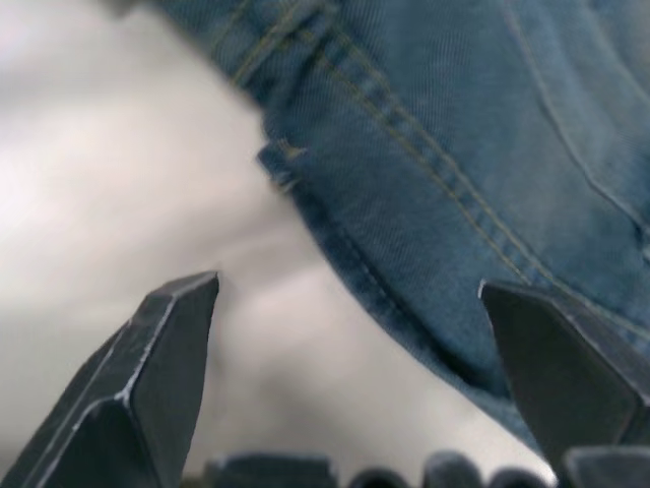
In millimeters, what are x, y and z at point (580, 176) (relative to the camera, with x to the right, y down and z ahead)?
(98, -26, 153)

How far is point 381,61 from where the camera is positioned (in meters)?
0.104

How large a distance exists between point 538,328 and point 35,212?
10.8 cm

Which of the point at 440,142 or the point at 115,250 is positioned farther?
the point at 440,142

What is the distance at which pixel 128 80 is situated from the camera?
0.090 meters

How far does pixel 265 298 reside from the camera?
10.5 centimetres

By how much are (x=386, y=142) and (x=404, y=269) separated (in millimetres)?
36

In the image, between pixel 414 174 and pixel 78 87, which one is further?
pixel 414 174

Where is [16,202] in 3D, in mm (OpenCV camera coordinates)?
(-65, -9, 82)

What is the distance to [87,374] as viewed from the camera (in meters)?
0.062

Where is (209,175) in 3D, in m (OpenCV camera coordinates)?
(-0.029, -0.017, 0.098)

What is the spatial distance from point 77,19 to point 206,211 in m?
0.050

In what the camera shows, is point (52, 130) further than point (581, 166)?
No

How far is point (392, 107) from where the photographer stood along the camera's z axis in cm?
10.8

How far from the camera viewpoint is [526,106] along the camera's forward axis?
0.140 m

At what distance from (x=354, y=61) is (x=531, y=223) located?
0.085 metres

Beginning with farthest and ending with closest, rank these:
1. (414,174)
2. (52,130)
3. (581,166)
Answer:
1. (581,166)
2. (414,174)
3. (52,130)

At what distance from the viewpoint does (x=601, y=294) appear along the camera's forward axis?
15.2cm

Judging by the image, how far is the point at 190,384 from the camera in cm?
8.0

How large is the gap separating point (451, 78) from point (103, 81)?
95mm

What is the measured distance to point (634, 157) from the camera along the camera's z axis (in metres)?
0.167

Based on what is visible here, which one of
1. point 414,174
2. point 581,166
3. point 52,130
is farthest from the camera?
point 581,166
